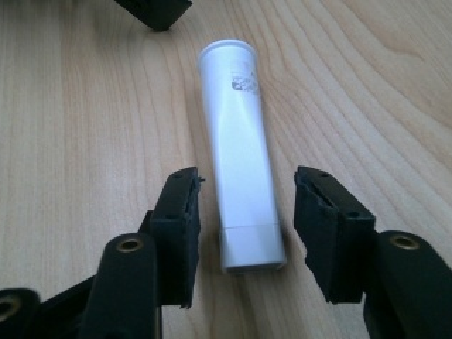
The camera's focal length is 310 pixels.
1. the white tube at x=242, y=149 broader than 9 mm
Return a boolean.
True
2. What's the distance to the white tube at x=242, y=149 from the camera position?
Maybe 107 mm.
